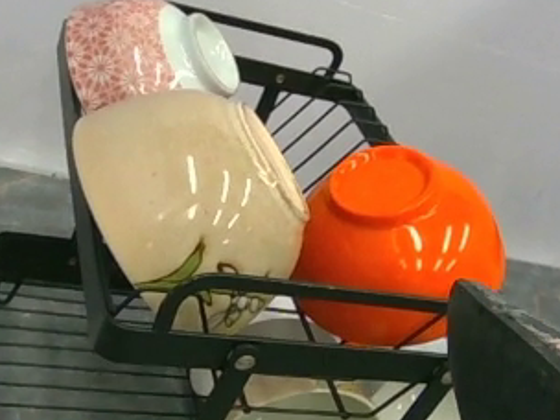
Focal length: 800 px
<question>The spot at pixel [466, 126] — depth, in mm? Roughly is fine.</question>
<answer>899</answer>
<question>Distance of the spot at pixel [6, 352] from the lens, in mm? Roughly is fine.</question>
<answer>565</answer>
<question>The spot at pixel [98, 205] — depth, in mm? Roughly is fine.</question>
<answer>297</answer>
<question>Which one is more in the foreground, the spot at pixel [256, 218] or the spot at pixel [107, 371]?</question>
<answer>spot at pixel [256, 218]</answer>
<question>In three-dimensional space, how far apart are the spot at pixel [256, 218] and the spot at pixel [466, 126], in mm? Roughly is fine.</question>
<answer>629</answer>
<question>Let me know the depth of the spot at pixel [131, 116]. In mm, please. Roughly is fine.</question>
<answer>320</answer>
